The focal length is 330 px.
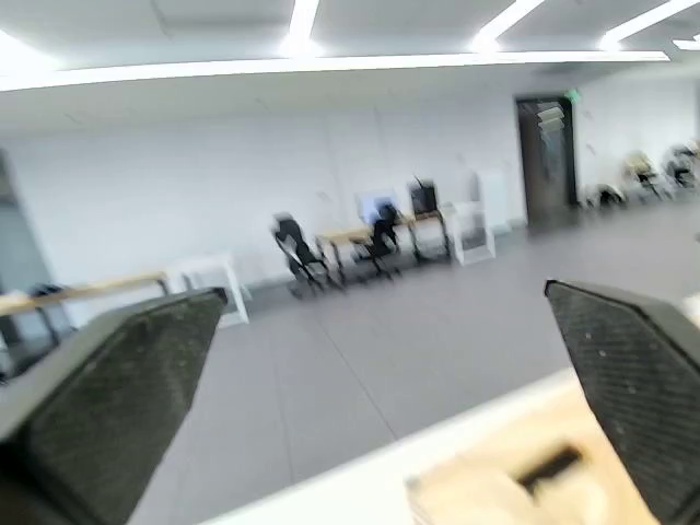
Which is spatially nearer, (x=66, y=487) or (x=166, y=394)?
(x=66, y=487)

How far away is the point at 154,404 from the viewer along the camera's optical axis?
63 mm

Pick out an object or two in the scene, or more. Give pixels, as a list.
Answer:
- seat (524, 481)

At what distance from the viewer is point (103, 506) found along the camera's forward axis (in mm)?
51

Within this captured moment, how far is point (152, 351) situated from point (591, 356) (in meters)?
0.09

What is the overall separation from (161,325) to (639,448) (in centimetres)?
9.6

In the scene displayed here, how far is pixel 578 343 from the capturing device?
0.08 metres

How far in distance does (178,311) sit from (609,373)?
0.09 meters

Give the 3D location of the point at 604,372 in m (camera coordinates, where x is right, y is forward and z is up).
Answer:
(0.050, 0.071, -0.020)

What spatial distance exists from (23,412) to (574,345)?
0.10 meters

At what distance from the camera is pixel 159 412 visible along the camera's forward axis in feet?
0.21

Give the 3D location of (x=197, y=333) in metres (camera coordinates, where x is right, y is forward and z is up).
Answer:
(-0.042, 0.080, -0.013)

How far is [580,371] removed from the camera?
8.3 cm

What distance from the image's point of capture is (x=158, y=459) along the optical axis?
64 mm

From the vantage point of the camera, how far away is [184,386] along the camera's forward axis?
75 millimetres

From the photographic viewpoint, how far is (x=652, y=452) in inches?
2.33
